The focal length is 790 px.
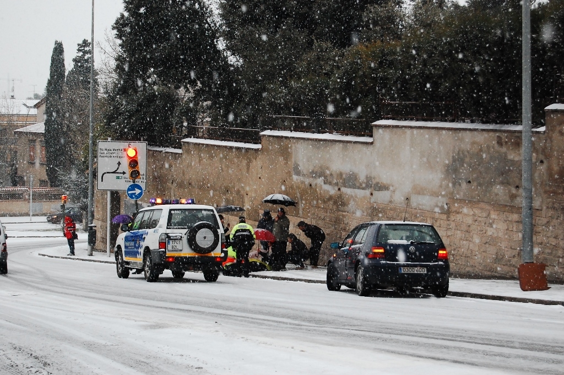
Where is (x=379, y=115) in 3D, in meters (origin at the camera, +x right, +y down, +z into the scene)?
(3.22, -2.37, 26.34)

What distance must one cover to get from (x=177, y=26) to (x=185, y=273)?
65.1 feet

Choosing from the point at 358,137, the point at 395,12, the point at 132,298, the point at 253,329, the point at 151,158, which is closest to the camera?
the point at 253,329

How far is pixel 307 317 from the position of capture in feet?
39.1

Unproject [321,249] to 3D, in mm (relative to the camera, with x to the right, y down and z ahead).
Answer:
(1343, 2074, 26703)

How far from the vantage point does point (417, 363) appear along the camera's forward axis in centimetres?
805

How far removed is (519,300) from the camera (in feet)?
48.2

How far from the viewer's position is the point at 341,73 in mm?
29172

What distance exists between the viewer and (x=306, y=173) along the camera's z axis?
27.7 m

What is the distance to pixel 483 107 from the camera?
862 inches

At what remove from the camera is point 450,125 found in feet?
69.3

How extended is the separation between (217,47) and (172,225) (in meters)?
23.6

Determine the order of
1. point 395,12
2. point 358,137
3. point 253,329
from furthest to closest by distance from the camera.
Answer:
point 395,12 → point 358,137 → point 253,329

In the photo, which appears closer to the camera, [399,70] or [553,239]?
[553,239]

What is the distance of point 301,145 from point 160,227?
32.1 ft

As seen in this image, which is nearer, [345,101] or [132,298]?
[132,298]

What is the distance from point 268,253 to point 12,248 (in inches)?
1248

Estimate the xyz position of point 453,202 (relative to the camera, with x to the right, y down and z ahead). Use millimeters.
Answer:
(4495, 405, 20875)

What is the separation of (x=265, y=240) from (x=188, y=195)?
46.0 feet

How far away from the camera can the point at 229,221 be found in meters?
34.0

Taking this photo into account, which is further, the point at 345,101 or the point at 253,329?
the point at 345,101

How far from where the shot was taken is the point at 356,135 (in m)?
25.9

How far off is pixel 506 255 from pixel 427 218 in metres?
3.28
